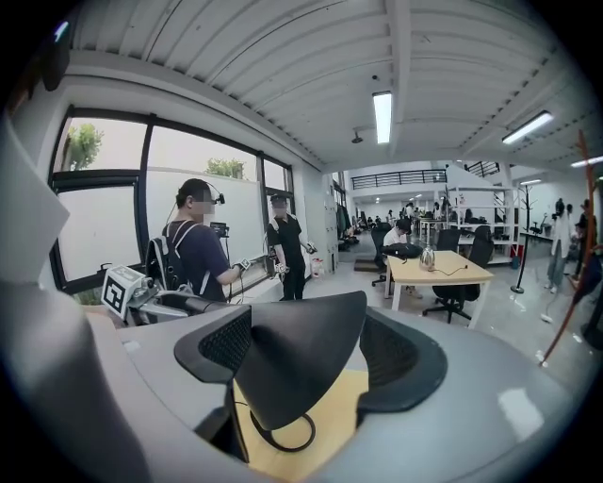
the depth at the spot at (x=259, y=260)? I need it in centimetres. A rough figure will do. 232 centimetres.
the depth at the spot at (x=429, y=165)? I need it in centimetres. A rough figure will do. 377 centimetres.
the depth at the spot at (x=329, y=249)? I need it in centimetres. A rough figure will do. 295 centimetres.
